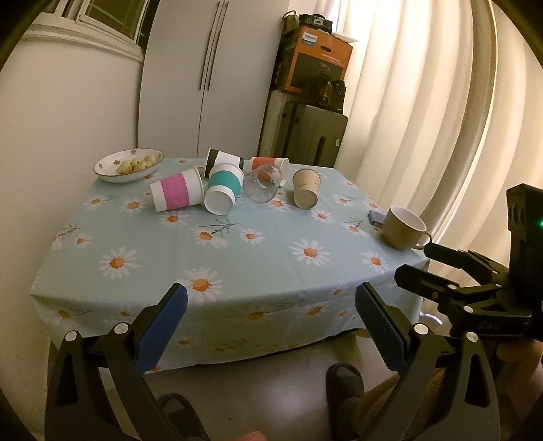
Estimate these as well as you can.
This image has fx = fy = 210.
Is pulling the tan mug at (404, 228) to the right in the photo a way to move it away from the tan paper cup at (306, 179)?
yes

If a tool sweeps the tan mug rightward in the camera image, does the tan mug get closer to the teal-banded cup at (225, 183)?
no

